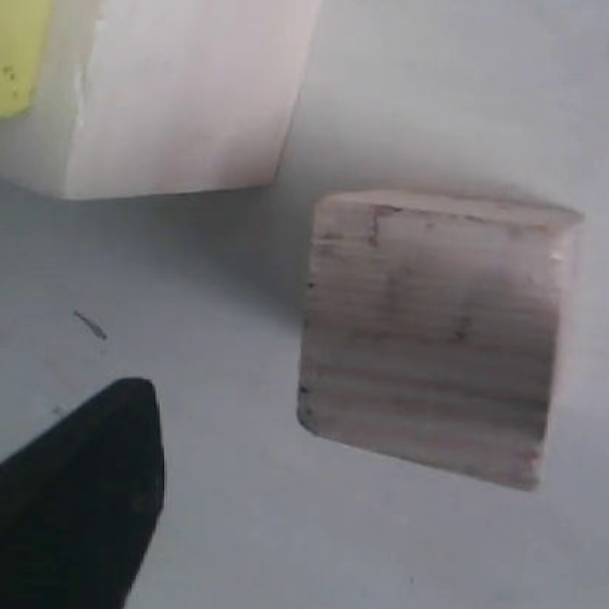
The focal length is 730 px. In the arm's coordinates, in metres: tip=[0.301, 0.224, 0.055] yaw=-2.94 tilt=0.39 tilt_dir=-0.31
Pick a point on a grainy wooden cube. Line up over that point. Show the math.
Grainy wooden cube: at (436, 333)
Where the gripper would land: (437, 379)
Offset right in the image ≈ 0.000 m
Offset up in the image ≈ 0.008 m
Image right, in the arm's axes = (cos(yaw), sin(yaw)) = (cos(-2.94), sin(-2.94)) = (-0.980, -0.200)
Image up, in the arm's axes = (-sin(yaw), cos(yaw)) = (0.200, -0.980)
Move = offset right · image right + offset up · image up = 0.000 · (-0.980, -0.200) + 0.008 · (0.200, -0.980) = (0.002, -0.008) m
Goal = tip + move = (0.301, 0.224) + (0.002, -0.008) = (0.303, 0.216) m
Length of the move = √(0.002² + (-0.008)²) = 0.008 m
Lined up to begin with (within 0.02 m)? 0.008 < 0.02, so yes
